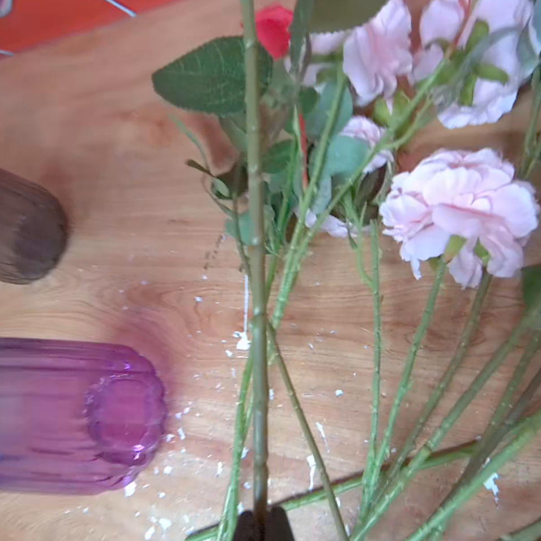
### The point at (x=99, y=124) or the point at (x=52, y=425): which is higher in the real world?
The point at (x=52, y=425).

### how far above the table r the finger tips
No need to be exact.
166 mm.

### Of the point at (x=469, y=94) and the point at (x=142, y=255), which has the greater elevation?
The point at (x=469, y=94).

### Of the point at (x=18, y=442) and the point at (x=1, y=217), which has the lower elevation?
The point at (x=1, y=217).

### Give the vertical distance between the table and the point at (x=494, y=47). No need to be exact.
48 mm.

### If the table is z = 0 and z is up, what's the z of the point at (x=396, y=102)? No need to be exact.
39 mm.

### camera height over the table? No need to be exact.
262 mm.

